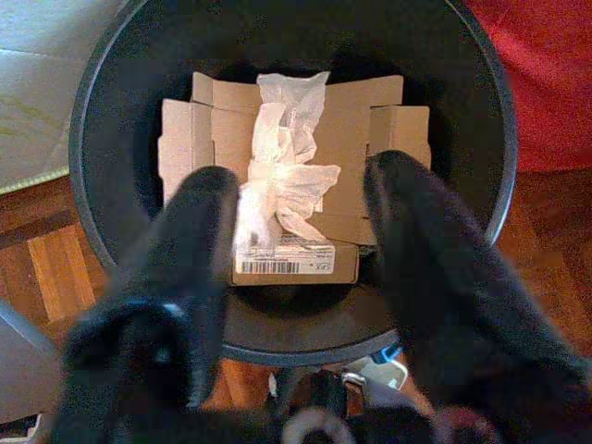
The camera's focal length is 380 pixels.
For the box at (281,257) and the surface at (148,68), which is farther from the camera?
the box at (281,257)
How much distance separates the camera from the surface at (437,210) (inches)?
2.6 inches
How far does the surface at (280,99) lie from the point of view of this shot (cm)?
33.7 centimeters
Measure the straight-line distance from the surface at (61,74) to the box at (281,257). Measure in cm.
24.2 centimeters
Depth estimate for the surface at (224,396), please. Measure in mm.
566 millimeters
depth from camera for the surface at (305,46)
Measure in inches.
12.3 inches
